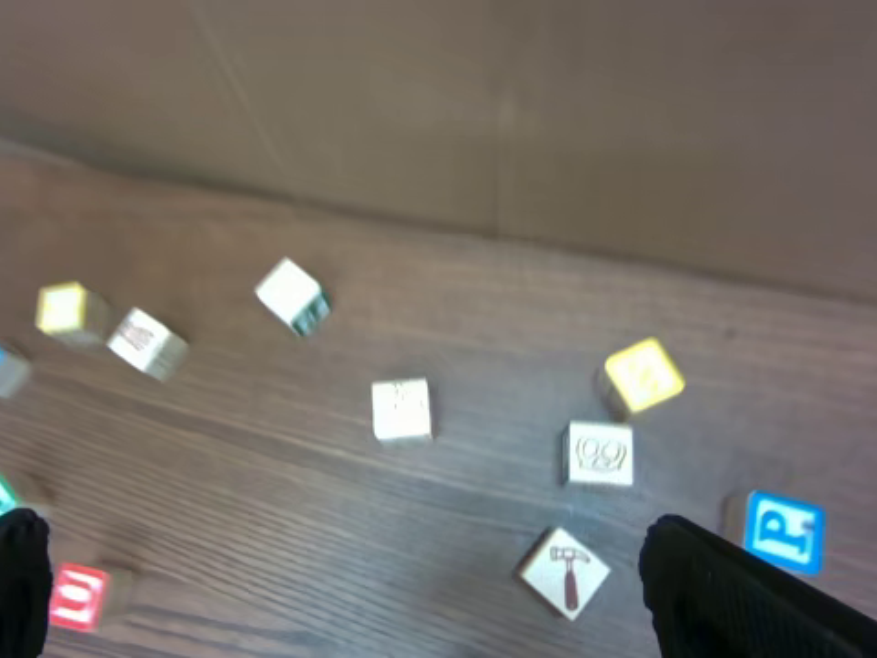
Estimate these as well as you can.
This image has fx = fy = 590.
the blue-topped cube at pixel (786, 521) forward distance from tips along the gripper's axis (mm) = 134
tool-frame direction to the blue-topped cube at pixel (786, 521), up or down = down
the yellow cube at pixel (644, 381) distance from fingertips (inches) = 9.9
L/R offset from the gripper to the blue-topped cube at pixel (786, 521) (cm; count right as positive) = 19.2
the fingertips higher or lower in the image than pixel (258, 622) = higher
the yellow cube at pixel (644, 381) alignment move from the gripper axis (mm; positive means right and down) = 143, 79
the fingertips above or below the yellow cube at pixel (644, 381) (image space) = below
